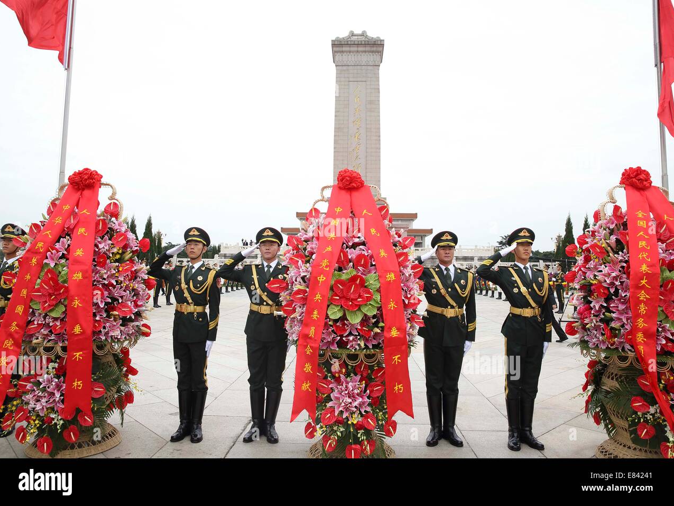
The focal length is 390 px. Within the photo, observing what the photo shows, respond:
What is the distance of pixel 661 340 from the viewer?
2891mm

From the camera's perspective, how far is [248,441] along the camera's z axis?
3539 millimetres

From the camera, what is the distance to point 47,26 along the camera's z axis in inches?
188

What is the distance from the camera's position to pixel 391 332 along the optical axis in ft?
9.07

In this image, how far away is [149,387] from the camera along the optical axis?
5.08 metres

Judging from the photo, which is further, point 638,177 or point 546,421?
point 546,421

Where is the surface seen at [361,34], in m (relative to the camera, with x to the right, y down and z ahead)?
(1.62, -14.29, 25.63)

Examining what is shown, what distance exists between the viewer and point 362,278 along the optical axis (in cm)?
277

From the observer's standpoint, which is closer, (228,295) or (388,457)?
(388,457)

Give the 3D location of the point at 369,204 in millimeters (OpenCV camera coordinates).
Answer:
(256, -389, 3114)

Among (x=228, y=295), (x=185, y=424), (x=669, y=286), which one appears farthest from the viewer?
(x=228, y=295)

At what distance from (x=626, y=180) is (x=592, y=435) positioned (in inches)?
93.9

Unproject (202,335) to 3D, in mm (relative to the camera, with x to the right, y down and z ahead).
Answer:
(-1271, 774, 3691)

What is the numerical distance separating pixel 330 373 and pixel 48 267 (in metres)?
2.49

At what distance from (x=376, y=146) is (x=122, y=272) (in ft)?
77.2

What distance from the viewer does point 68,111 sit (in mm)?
4536

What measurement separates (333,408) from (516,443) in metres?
1.79

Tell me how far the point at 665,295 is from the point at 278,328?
3.13 m

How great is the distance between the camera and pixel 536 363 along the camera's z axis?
3.59m

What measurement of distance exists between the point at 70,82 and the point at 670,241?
632cm

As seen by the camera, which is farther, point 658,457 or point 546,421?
point 546,421

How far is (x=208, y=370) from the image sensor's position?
6107mm

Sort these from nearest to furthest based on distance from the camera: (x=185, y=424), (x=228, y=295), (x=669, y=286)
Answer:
(x=669, y=286) < (x=185, y=424) < (x=228, y=295)
